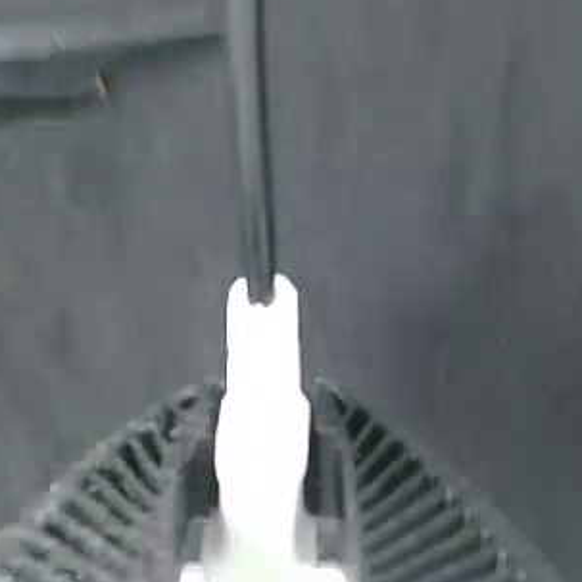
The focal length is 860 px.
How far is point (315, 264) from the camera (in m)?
0.167
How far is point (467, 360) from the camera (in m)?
0.165
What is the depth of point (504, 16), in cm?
16.6
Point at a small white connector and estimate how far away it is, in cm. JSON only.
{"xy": [252, 548], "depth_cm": 12.1}
